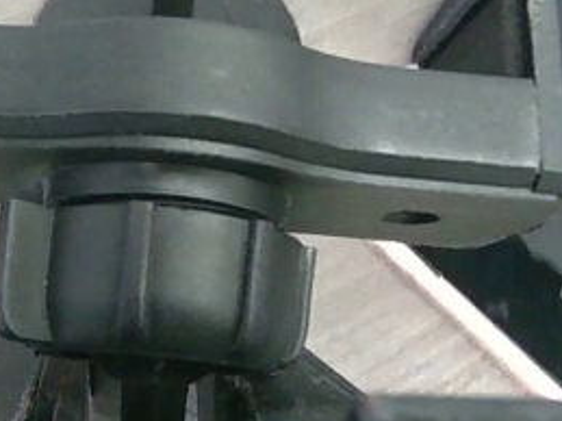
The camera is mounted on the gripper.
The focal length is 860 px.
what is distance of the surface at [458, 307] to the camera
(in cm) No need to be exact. approx. 32 centimeters
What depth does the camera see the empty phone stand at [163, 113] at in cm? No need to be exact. approx. 7 centimeters
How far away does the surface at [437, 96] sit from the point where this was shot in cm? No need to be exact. approx. 8 centimeters
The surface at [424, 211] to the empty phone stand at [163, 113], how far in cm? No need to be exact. approx. 3 centimeters
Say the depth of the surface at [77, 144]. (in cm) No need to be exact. approx. 7 centimeters
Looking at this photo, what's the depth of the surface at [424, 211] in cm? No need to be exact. approx. 9 centimeters
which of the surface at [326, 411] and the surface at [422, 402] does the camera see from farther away the surface at [326, 411]
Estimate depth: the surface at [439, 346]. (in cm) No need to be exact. approx. 32 centimeters
